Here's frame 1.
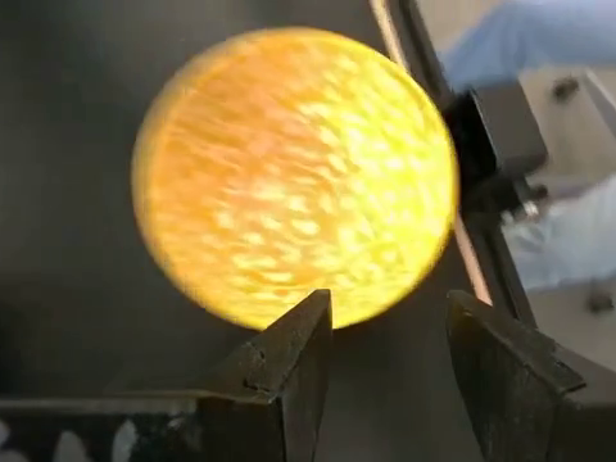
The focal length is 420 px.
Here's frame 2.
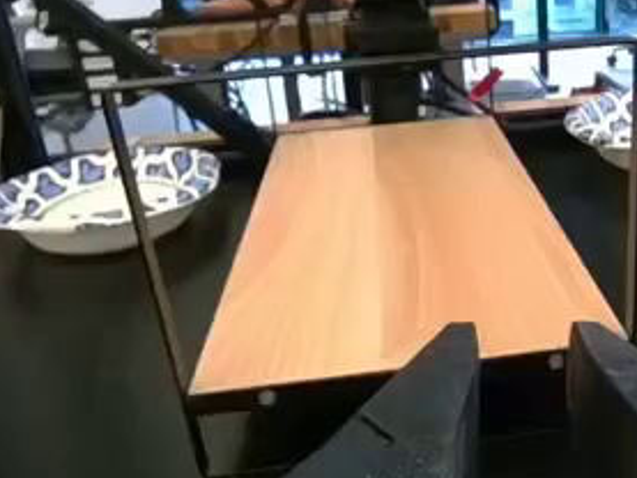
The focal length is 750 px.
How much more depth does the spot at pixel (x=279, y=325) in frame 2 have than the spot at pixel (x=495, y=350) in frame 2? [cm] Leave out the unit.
5.4
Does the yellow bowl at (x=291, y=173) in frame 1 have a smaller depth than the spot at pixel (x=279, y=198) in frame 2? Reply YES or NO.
YES
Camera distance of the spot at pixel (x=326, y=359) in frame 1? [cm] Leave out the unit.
9.3
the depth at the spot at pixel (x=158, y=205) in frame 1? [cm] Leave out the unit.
16.1
